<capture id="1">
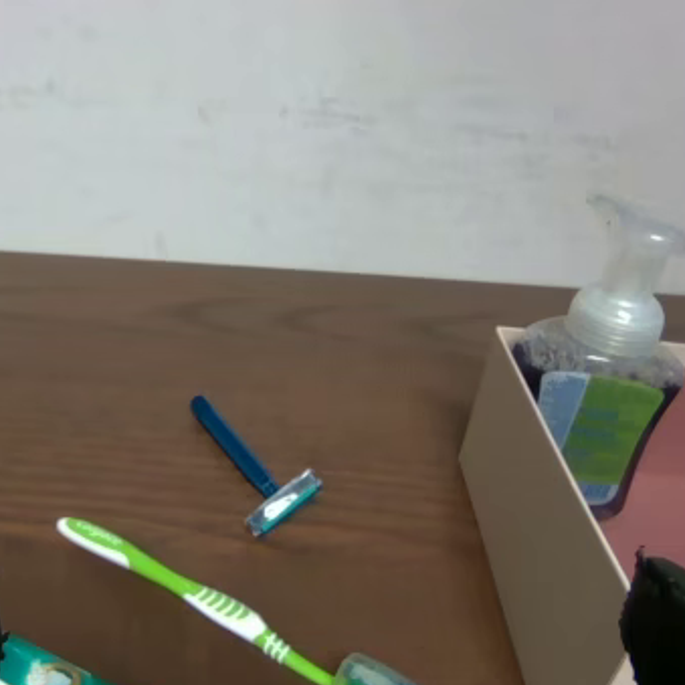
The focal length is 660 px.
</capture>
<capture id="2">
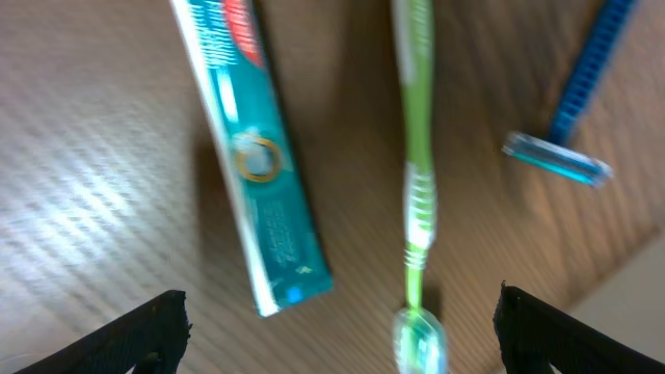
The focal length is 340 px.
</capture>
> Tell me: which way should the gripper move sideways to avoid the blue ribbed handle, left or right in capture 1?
right
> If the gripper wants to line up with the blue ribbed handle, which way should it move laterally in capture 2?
right
